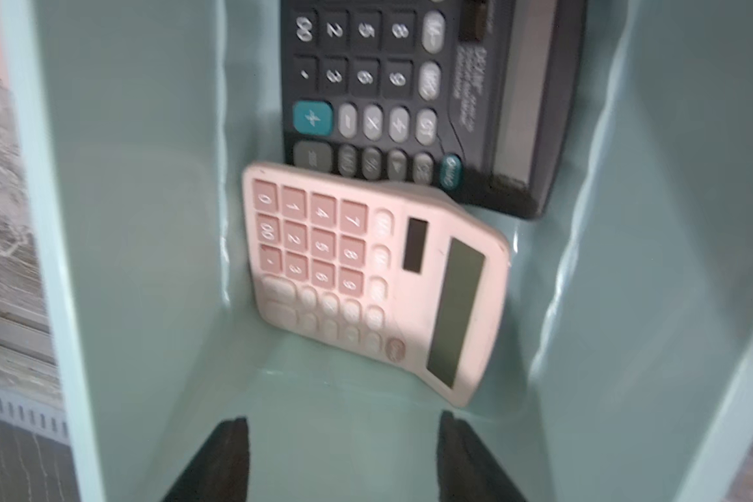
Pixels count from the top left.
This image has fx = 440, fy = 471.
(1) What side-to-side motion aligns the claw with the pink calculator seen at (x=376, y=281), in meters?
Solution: right by 0.014 m
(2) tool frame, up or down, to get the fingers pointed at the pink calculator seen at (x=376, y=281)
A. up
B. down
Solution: B.
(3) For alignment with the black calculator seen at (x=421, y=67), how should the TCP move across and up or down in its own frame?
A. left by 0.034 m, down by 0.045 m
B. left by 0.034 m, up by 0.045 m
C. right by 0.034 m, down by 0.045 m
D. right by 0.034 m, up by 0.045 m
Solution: D.
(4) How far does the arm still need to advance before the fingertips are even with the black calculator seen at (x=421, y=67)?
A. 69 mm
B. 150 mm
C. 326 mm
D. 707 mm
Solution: B.
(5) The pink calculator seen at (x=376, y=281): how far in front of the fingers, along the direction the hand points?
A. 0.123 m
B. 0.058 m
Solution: A.
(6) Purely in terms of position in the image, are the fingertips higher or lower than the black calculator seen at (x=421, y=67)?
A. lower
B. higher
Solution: A.
